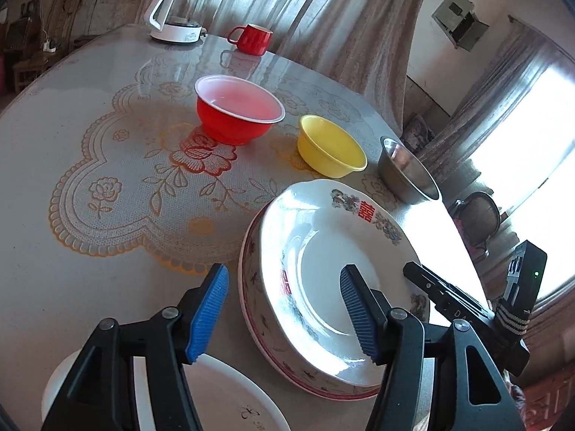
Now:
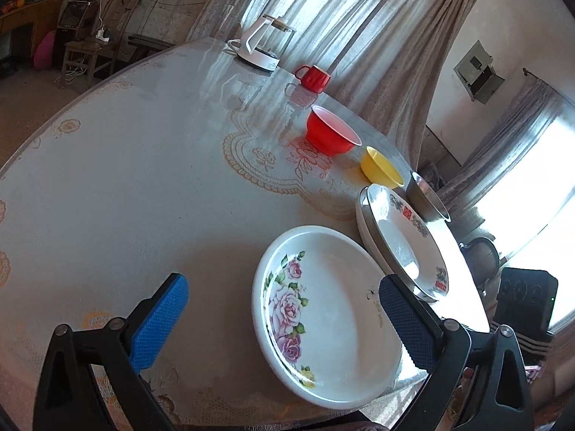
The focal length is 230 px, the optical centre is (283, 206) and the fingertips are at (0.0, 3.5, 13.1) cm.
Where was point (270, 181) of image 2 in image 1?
[98, 237]
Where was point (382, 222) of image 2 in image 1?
[314, 244]
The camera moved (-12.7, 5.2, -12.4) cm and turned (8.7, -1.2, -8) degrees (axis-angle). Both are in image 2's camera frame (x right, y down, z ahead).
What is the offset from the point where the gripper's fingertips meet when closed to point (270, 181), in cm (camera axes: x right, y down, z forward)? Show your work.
In image 1: (98, 237)
Lens distortion: too large to triangulate
Depth ≈ 25.8 cm
Right of the camera = (x − centre x) × depth ÷ focal length = (270 − 283) × 25.8 ÷ 230 = -1.5 cm
Down from the camera = (y − centre y) × depth ÷ focal length = (181 − 206) × 25.8 ÷ 230 = -2.8 cm
Offset = (right, down, depth) − fingertips = (-1.5, -2.8, 25.8) − (0.0, 3.5, 13.1) = (-1.5, -6.3, 12.7) cm
If I closed now, would that point be between the fingertips? no
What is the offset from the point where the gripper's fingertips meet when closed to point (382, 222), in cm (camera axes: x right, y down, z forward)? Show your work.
In image 1: (314, 244)
Lens distortion: too large to triangulate
Depth ≈ 33.5 cm
Right of the camera ≈ 15.5 cm
Down from the camera ≈ 2.4 cm
Offset = (right, down, depth) − fingertips = (15.5, 2.4, 33.5) − (0.0, 3.5, 13.1) = (15.5, -1.1, 20.4) cm
If I closed now, would that point be between the fingertips? no
